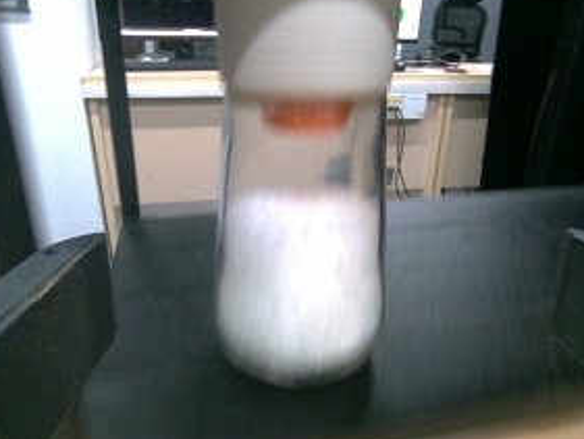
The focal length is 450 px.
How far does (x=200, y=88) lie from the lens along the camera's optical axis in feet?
4.067

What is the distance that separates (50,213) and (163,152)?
37.7cm

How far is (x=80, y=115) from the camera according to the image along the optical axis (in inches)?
48.19

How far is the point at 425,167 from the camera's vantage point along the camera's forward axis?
1.522 metres

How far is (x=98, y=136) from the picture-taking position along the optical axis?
4.134ft

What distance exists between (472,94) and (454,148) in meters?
0.180

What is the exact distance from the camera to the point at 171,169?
4.398ft

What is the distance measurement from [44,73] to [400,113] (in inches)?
40.46

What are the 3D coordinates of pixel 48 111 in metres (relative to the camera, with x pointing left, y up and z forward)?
(0.658, 0.293, 1.202)

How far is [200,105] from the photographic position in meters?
1.282

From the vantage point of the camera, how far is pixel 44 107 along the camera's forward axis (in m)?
1.195

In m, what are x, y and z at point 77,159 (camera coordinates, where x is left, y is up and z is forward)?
(0.609, 0.172, 1.268)

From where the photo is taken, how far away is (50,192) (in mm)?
1288
